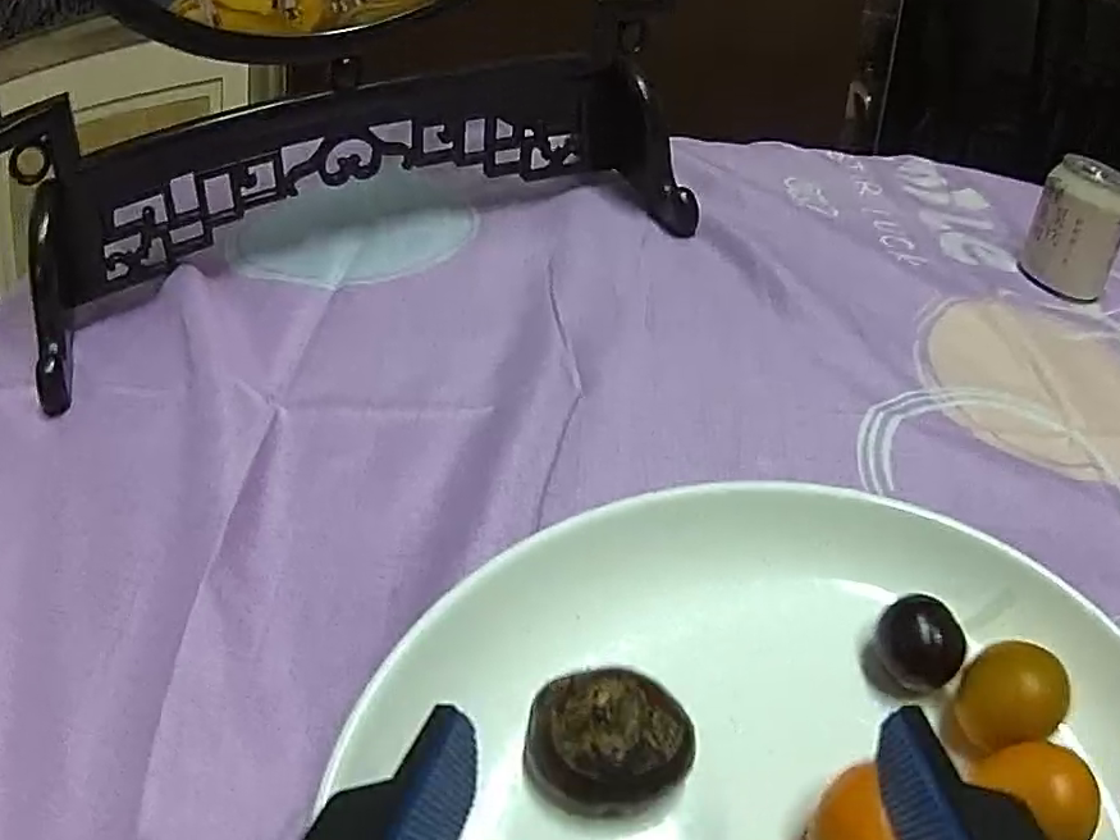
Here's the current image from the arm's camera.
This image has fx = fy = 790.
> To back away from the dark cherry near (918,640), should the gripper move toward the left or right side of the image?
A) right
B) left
B
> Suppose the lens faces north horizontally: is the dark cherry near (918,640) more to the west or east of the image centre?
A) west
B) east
B
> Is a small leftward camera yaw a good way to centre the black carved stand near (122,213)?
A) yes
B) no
A
